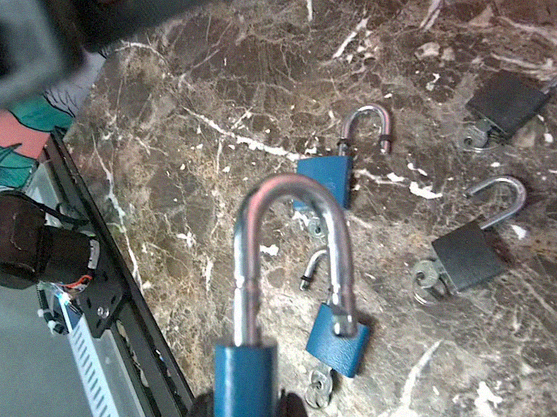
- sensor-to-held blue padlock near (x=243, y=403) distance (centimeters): 7.0
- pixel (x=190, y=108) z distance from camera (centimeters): 43.2
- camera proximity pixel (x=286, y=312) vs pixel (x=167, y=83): pixel (x=286, y=312)
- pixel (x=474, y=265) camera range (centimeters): 22.7
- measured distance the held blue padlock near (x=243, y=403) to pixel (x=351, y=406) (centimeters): 21.4
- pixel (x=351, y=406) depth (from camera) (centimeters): 25.7
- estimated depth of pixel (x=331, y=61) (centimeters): 33.3
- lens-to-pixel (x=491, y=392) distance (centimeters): 21.9
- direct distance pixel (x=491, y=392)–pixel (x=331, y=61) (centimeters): 25.5
